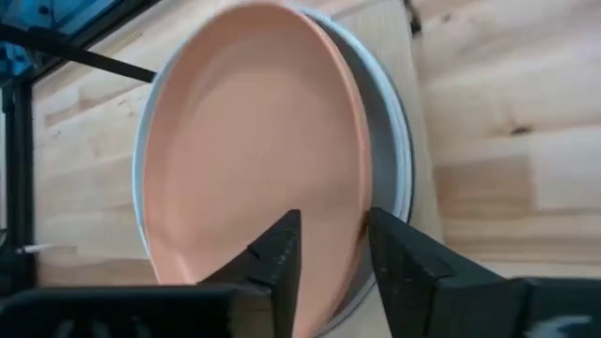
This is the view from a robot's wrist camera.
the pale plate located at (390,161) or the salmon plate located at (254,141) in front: The pale plate
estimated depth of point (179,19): 35.0 cm
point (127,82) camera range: 40.6 cm
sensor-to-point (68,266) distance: 48.3 cm
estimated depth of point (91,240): 44.7 cm
